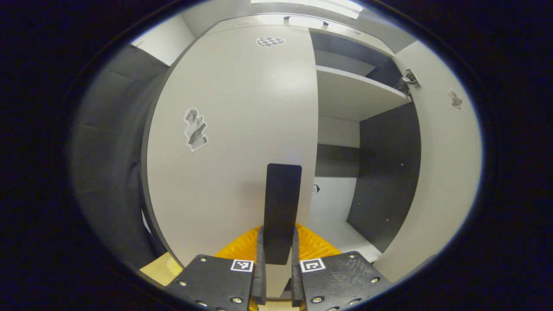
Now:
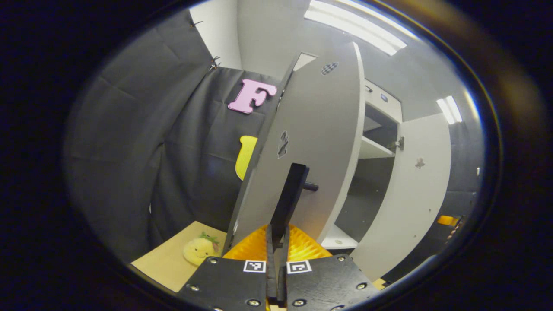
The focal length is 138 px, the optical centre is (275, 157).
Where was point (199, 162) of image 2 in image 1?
hidden
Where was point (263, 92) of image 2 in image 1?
hidden
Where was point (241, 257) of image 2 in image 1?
on the gripper
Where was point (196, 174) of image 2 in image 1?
hidden
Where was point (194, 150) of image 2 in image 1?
hidden
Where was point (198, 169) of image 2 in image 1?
hidden
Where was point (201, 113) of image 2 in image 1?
hidden
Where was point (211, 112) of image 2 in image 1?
hidden
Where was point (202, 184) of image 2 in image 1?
hidden
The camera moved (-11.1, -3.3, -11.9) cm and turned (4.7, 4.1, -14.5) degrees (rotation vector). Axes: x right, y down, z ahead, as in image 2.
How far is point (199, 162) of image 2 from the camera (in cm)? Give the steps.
Same point in image 1: hidden, so can't triangulate
Estimated depth: about 73.8 cm
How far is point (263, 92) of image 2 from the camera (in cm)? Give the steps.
Same point in image 1: hidden, so can't triangulate
Estimated depth: about 82.7 cm
